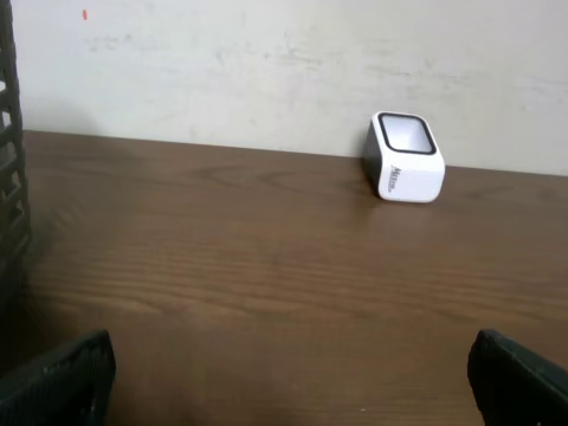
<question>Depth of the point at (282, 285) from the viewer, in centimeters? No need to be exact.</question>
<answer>35</answer>
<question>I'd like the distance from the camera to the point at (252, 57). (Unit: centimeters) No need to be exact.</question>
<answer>52</answer>
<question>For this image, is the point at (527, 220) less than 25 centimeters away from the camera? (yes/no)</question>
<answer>no</answer>
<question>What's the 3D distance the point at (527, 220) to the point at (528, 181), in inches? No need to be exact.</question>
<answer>6</answer>
